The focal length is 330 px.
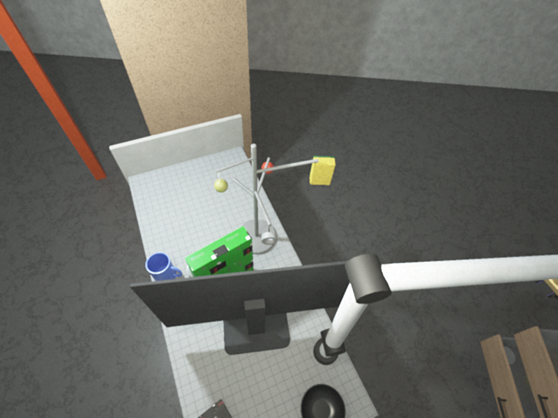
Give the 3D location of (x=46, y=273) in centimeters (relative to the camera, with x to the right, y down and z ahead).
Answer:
(-134.5, 37.3, 190.5)

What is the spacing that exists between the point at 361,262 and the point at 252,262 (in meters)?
0.622

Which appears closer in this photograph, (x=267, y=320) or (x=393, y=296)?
(x=267, y=320)

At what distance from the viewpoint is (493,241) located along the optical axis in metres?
2.146

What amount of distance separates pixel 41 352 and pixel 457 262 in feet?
6.460

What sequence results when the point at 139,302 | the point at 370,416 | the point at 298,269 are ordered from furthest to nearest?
the point at 139,302
the point at 370,416
the point at 298,269

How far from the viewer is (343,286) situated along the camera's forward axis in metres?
0.914

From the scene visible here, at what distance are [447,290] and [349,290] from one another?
162.0cm

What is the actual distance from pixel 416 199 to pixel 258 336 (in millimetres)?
1666

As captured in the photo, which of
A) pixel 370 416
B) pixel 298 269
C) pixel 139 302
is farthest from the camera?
pixel 139 302

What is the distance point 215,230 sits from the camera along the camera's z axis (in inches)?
52.85

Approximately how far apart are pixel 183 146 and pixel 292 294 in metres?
0.894

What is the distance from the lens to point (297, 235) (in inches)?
83.26

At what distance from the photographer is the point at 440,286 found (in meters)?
0.586

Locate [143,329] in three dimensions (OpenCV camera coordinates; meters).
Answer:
(-0.721, 0.643, 1.749)

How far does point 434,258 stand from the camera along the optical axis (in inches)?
80.98

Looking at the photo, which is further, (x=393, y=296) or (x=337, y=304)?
(x=393, y=296)

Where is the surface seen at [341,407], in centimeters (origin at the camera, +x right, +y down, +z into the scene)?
(18.7, 59.5, 98.8)

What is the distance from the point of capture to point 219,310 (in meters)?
0.941

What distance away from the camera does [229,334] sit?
43.60 inches

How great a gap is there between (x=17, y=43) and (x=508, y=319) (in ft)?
9.433

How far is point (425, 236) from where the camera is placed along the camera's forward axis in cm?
214.7

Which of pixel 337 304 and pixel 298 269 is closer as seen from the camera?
pixel 298 269
